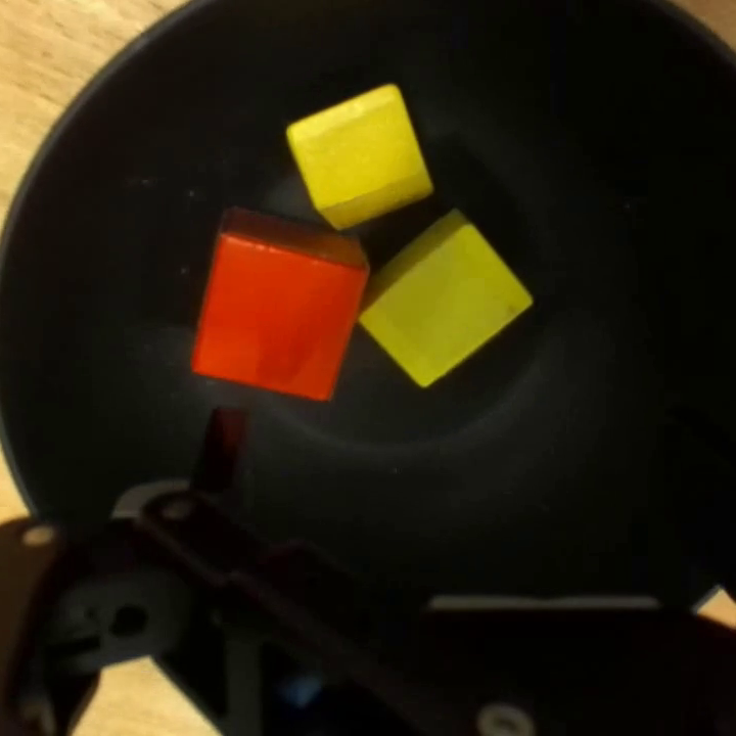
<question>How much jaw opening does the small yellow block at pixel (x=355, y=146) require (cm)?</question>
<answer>2.7 cm</answer>
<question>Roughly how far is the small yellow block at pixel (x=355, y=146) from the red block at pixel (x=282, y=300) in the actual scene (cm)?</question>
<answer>That's roughly 3.9 cm.</answer>
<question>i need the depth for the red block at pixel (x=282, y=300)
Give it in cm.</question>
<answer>17.8 cm.</answer>
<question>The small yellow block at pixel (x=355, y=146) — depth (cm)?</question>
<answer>About 17.3 cm.</answer>
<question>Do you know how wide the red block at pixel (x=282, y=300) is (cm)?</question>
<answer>Close to 3.6 cm.</answer>
